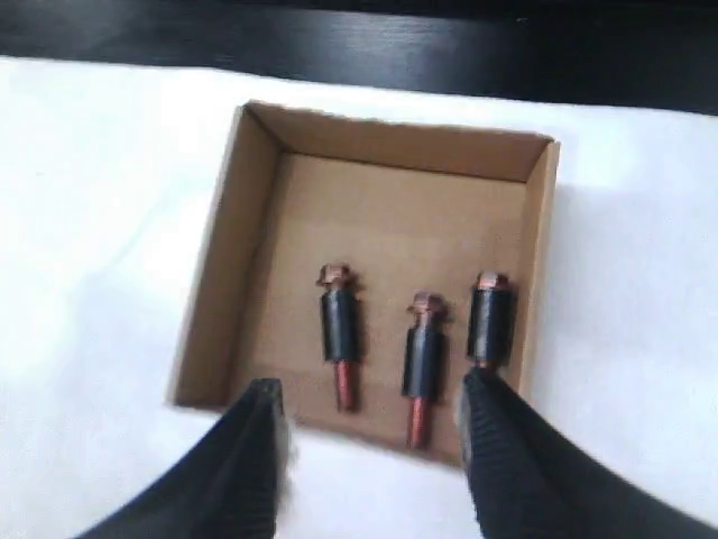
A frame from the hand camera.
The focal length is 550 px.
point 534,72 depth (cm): 28.5
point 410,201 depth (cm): 27.8
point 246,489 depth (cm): 9.4
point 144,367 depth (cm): 26.8
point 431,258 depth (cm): 27.0
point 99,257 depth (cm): 28.2
